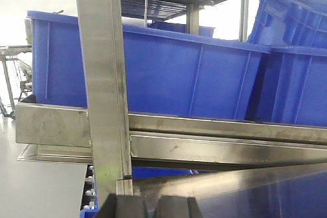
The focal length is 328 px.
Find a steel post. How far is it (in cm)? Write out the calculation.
Pixel: (102, 93)
Opposite edges: (87, 104), (127, 100)
Size in pixels = sqrt((127 - 87)^2 + (104 - 100)^2) = 40 px
Physical size ≈ 5.9 cm
Depth = focal length * physical size / size in pixels = 328 * 5.9 / 40 = 48.4 cm
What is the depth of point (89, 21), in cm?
44.9
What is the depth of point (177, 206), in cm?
10.3
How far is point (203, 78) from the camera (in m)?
0.629
